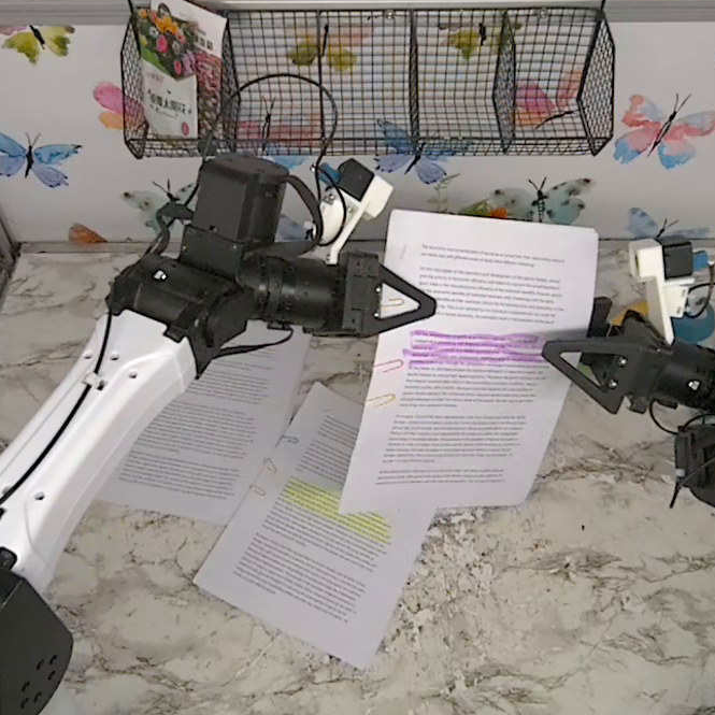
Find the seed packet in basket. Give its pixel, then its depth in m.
(175, 40), 0.896 m
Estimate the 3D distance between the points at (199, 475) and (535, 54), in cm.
65.6
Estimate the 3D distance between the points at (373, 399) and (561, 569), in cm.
36.5
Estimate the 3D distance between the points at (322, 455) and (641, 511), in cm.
38.7
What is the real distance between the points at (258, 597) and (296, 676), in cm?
9.6
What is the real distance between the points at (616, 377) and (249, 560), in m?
0.47
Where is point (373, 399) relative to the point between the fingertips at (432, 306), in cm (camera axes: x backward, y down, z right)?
-0.7, 8.1, -5.1
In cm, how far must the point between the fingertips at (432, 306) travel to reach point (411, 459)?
15.6
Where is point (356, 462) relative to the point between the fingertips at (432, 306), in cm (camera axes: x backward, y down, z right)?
-3.7, 14.3, -6.6
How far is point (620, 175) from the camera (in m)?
1.17
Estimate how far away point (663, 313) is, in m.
0.69
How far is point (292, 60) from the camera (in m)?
1.00
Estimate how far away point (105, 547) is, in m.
0.93
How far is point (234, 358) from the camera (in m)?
1.10
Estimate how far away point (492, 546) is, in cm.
93.3
